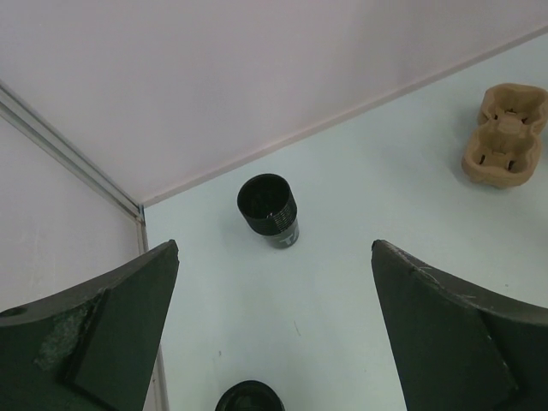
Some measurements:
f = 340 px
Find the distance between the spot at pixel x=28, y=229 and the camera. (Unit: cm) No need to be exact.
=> 48
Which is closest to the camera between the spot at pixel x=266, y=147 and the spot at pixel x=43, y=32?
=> spot at pixel x=43, y=32
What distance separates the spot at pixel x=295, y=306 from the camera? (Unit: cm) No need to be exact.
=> 58
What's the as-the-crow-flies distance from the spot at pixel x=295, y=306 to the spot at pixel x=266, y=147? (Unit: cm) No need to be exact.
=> 38
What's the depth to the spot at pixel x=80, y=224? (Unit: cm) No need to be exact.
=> 60
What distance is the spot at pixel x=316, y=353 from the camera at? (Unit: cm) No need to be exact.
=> 54
